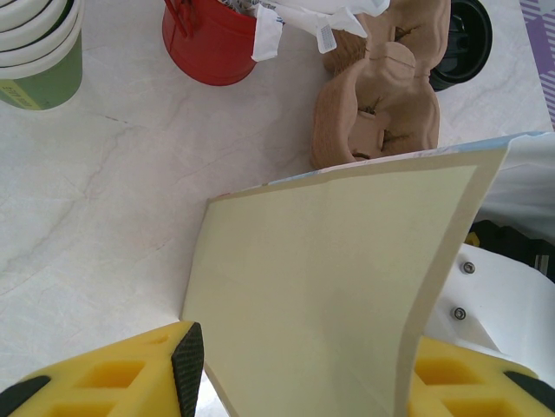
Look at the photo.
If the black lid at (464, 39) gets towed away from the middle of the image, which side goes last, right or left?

Left

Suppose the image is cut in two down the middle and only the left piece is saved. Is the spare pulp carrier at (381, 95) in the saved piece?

No

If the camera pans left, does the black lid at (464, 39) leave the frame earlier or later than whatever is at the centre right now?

Earlier

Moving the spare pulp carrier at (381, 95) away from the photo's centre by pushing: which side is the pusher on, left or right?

Left

